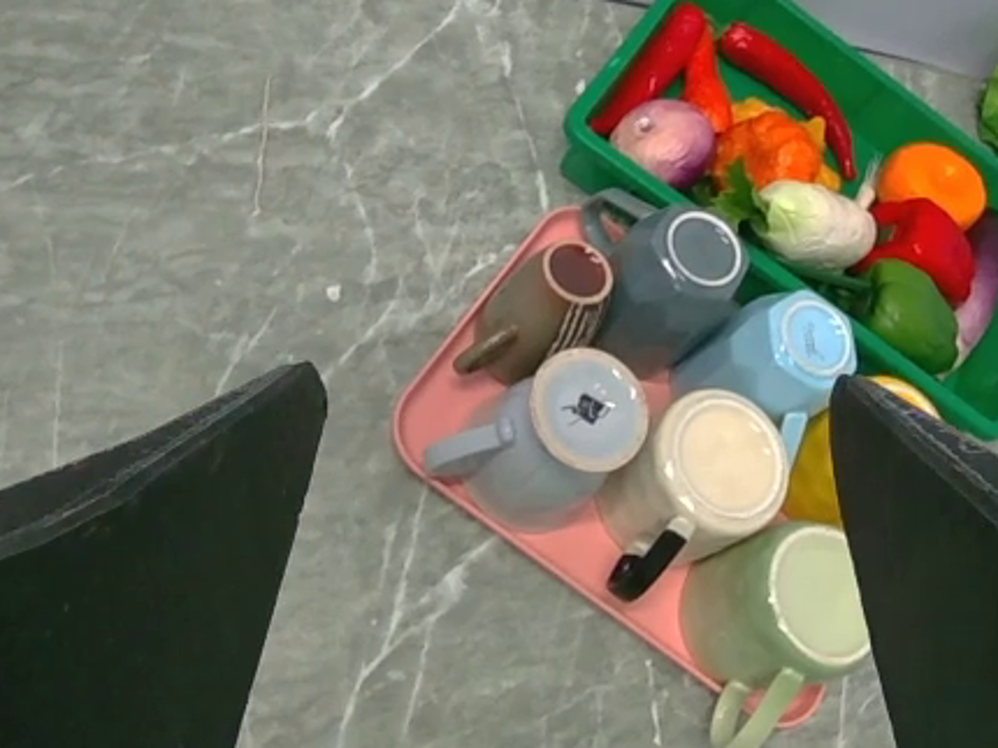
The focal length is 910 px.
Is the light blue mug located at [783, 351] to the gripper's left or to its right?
right
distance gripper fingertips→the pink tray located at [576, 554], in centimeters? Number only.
40.6
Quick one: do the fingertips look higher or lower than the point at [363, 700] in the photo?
higher
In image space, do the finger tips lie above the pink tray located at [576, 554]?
yes
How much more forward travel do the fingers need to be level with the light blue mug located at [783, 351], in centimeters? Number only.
21.5
